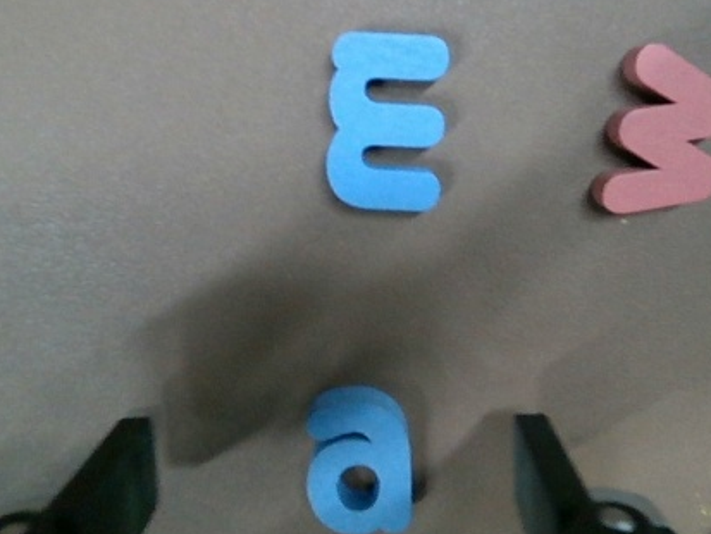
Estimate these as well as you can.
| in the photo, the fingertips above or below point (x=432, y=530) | above |
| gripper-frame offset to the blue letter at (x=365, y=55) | right by 8 mm; up by 89 mm; back by 18 mm |
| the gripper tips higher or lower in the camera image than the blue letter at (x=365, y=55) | lower |
